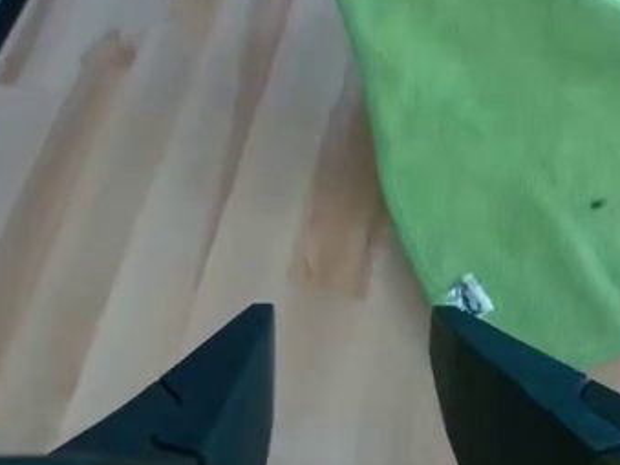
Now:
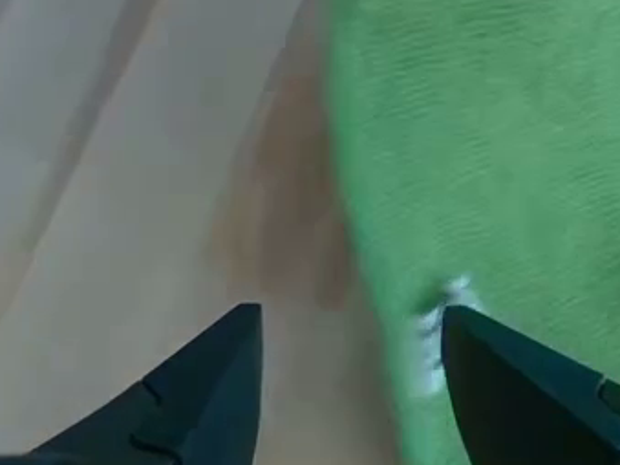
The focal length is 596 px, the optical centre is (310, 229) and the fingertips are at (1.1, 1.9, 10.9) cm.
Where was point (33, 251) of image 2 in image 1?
[203, 281]
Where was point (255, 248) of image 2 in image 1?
[316, 262]
